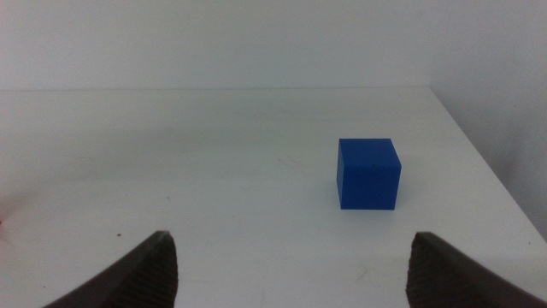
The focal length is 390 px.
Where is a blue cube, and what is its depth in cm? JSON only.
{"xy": [369, 173], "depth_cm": 35.1}
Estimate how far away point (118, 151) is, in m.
0.479
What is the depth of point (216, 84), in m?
0.638
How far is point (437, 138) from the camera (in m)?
0.492
